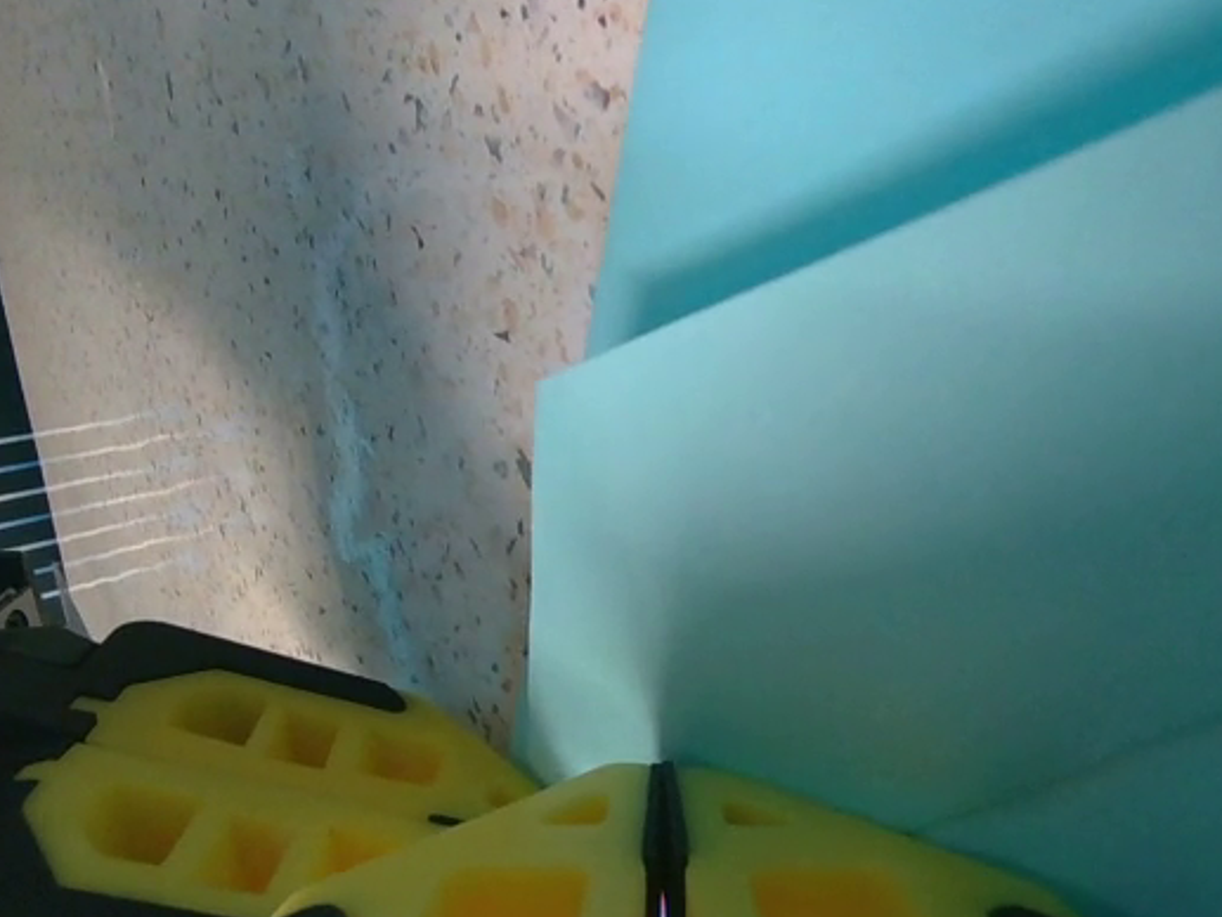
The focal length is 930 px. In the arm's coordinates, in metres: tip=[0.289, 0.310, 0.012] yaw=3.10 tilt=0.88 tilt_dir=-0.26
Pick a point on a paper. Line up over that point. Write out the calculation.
Paper: pixel (958, 504)
Where the gripper would land: (700, 789)
Offset right in the image ≈ 0.028 m
Offset up in the image ≈ 0.039 m
Image right, in the arm's axes = (cos(yaw), sin(yaw)) = (cos(3.10), sin(3.10)) = (-0.999, 0.042)
Image up, in the arm's axes = (-sin(yaw), cos(yaw)) = (-0.042, -0.999)
Move = offset right · image right + offset up · image up = 0.028 · (-0.999, 0.042) + 0.039 · (-0.042, -0.999) = (-0.030, -0.038) m
New position = tip + move = (0.289, 0.310) + (-0.030, -0.038) = (0.259, 0.272) m
Distance to move = √((-0.030)² + (-0.038)²) = 0.048 m
Lined up already (within 0.02 m)? 0.048 ≥ 0.02, so no
